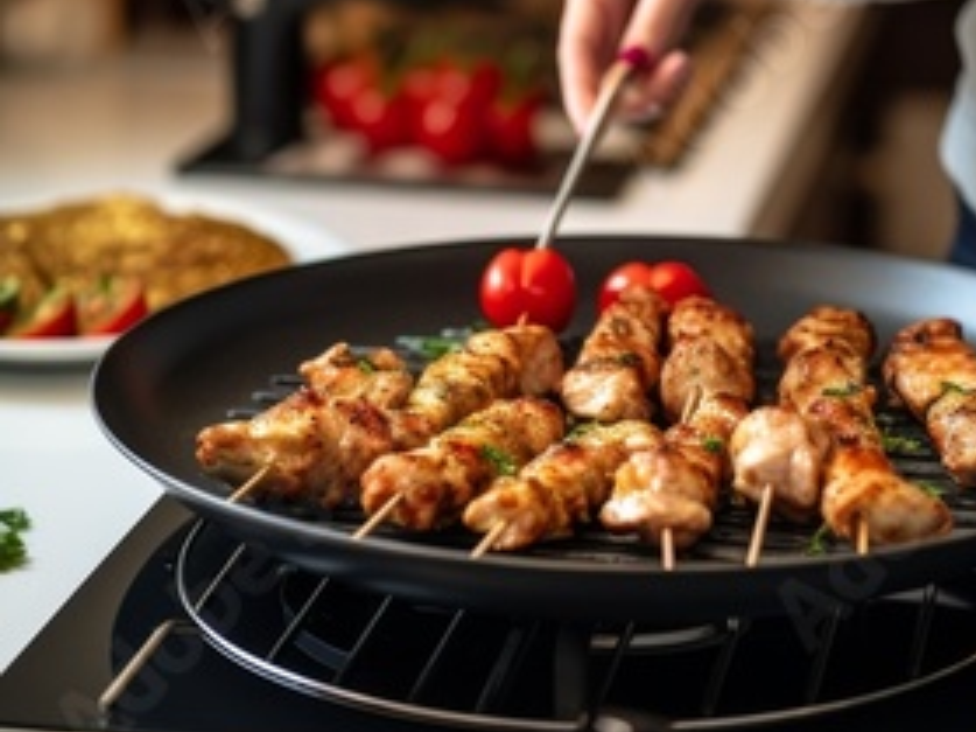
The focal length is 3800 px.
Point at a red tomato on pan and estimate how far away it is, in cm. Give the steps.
Pixel: (655, 281)
Edge pixels: (603, 285), (701, 278)
Size in pixels = sqrt((701 - 603)**2 + (285 - 278)**2) = 98 px
Physical size ~ 4.1 cm
Distance = focal length * physical size / size in pixels = 3800 * 4.1 / 98 = 159.0 cm
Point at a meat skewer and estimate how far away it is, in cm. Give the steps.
Pixel: (694, 436)
Edge pixels: (666, 565), (725, 309)
Size in pixels = sqrt((725 - 666)**2 + (565 - 309)**2) = 263 px
Physical size ~ 9.9 cm
Distance = focal length * physical size / size in pixels = 3800 * 9.9 / 263 = 143.0 cm
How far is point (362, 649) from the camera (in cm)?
133.1
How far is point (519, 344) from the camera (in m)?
1.497
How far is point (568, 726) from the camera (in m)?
1.276
